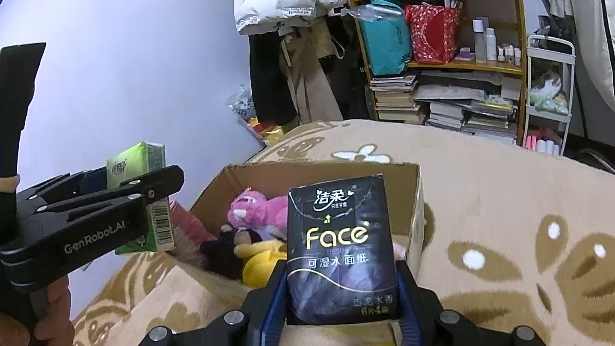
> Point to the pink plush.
(256, 210)
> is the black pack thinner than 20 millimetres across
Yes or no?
No.
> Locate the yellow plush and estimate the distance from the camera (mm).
(261, 258), 228 millimetres
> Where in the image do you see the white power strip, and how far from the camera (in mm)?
Not in the image.
